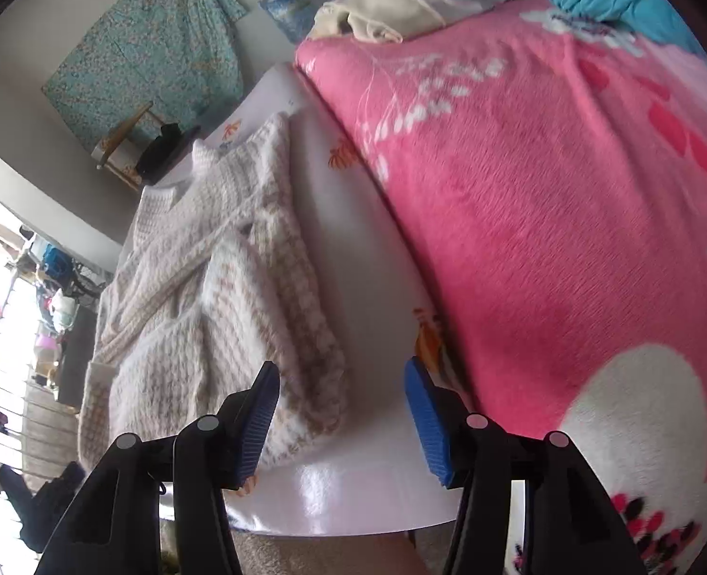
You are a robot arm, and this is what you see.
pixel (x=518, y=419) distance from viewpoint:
11.1 centimetres
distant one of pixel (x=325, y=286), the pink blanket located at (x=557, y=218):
pixel (x=325, y=286)
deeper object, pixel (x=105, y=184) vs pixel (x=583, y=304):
pixel (x=105, y=184)
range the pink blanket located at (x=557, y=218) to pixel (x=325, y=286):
15.1 centimetres
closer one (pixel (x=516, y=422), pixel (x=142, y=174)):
pixel (x=516, y=422)
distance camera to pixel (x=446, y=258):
16.4 centimetres
